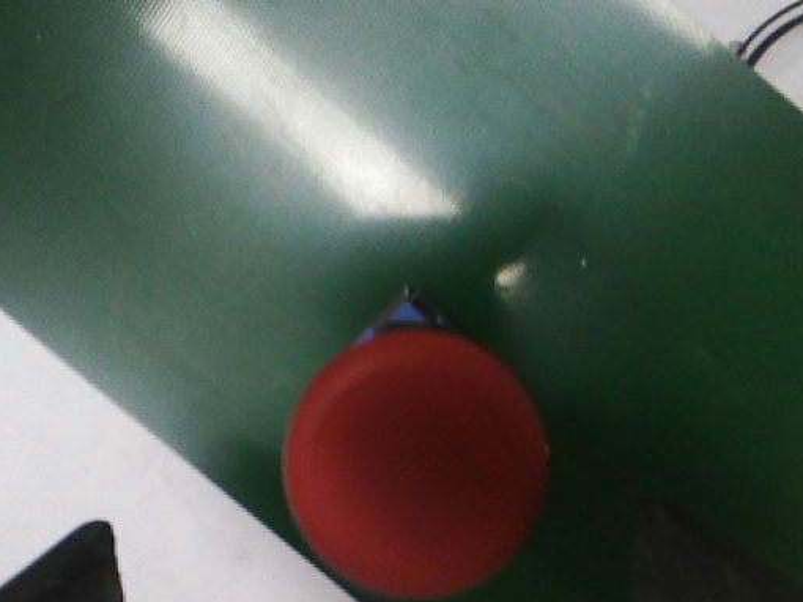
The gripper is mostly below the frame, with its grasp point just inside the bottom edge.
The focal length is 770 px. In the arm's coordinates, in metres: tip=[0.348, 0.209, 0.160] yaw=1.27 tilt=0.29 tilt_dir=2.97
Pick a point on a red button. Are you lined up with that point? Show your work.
Red button: pixel (418, 453)
Where the gripper would land: (389, 572)
Error right in the image ≈ 0.005 m
Error up in the image ≈ 0.018 m
Image right, in the arm's axes = (cos(yaw), sin(yaw)) = (cos(1.27), sin(1.27)) = (0.296, 0.955)
Image up, in the arm's axes = (-sin(yaw), cos(yaw)) = (-0.955, 0.296)
Move = error right × image right + error up × image up = 0.005 × (0.296, 0.955) + 0.018 × (-0.955, 0.296) = (-0.016, 0.010) m
Target = tip + move = (0.348, 0.209) + (-0.016, 0.010) = (0.332, 0.219) m
Length of the move = √((-0.016)² + 0.010²) = 0.019 m
Lined up (within 0.02 m)? 0.019 < 0.02, so yes
